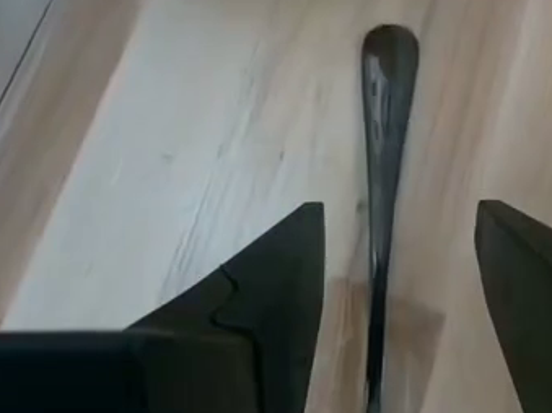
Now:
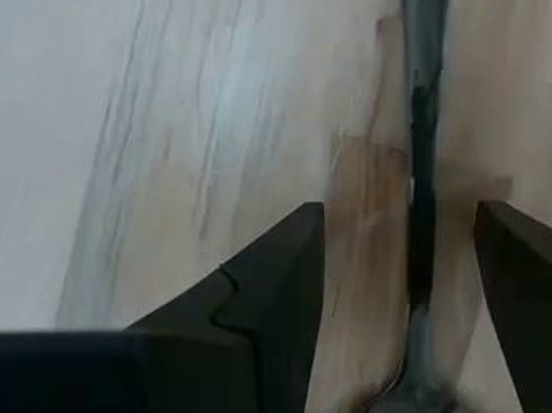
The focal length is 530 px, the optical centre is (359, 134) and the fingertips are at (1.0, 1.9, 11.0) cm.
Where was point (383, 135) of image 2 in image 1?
[357, 278]
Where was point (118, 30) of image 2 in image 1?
[190, 198]
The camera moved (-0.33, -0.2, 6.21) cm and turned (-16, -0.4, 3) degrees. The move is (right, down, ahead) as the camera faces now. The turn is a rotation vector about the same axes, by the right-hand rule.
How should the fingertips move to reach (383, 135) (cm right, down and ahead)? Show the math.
Match in image 1: (357, 278)
Lens distortion: small
Corrected for the turn = (357, 278) rotated by (16, 0.4, -3) degrees = (364, 126)
Shift in x = 364 - 383 = -19 px
Pixels from centre = 364 - 359 = 5 px
Depth = (focal length × move right - pixels from centre × move ahead) / shift = (530 × (-0.33) - 5 × 6.21) / (-19) = (-174.9 - 31.05) / (-19) = -205.95 / (-19) = 10.8 cm
Right of the camera = (x - centre x) × depth / focal length = (383 - 359) × 10.8 / 530 = 0.5 cm
Down from the camera = (y - centre y) × depth / focal length = (135 - 134) × 10.8 / 530 = 0.0 cm
From the fingertips = (right, down, depth) - fingertips = (0.5, 0.0, 10.8) - (1.0, 1.9, 11.0) = (-0.5, -1.9, -0.2) cm
Is that point where the fingertips would close? no
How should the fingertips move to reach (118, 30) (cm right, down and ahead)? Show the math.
Match in image 1: (190, 198)
Lens distortion: small
Corrected for the turn = (190, 198) rotated by (16, 0.4, -3) degrees = (193, 58)
Shift in x = 193 - 118 = 75 px
Pixels from centre = 193 - 359 = -166 px
Depth = (focal length × move right - pixels from centre × move ahead) / shift = (530 × (-0.33) - (-166) × 6.21) / 75 = (-174.9 - (-1030.86)) / 75 = 855.96 / 75 = 11.4 cm
Right of the camera = (x - centre x) × depth / focal length = (118 - 359) × 11.4 / 530 = -5.2 cm
Down from the camera = (y - centre y) × depth / focal length = (30 - 134) × 11.4 / 530 = -2.2 cm
From the fingertips = (right, down, depth) - fingertips = (-5.2, -2.2, 11.4) - (1.0, 1.9, 11.0) = (-6.2, -4.1, 0.4) cm
Is that point where the fingertips would close? no
